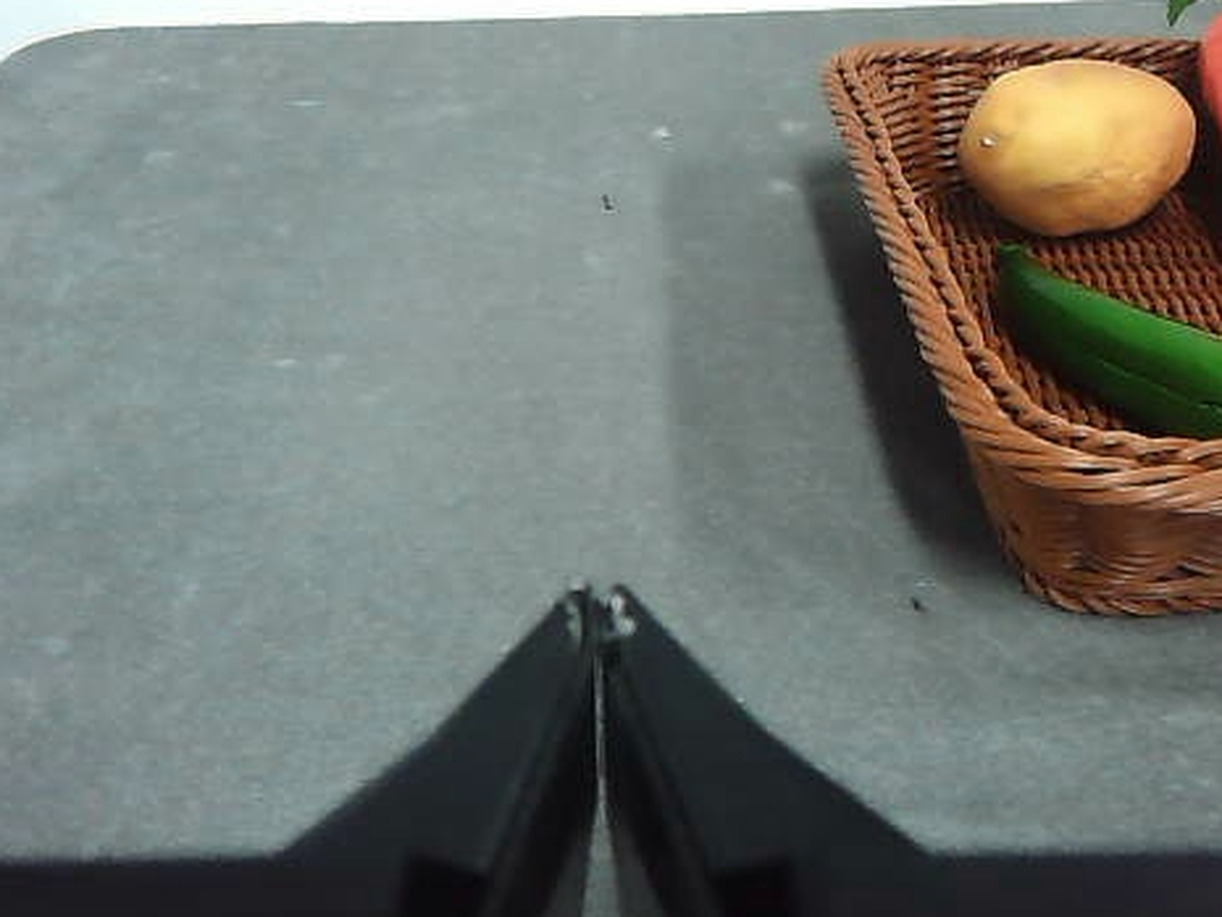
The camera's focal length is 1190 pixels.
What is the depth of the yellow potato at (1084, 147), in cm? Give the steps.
True size ≈ 8.0 cm
Edge pixels: (960, 147), (1191, 147)
Size in the image = 1191 - 960 = 231 px
Depth = focal length * true size / size in the image = 1190 * 8.0 / 231 = 41.2 cm
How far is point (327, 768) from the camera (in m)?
0.260
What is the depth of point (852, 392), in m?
0.379
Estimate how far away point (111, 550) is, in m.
0.321
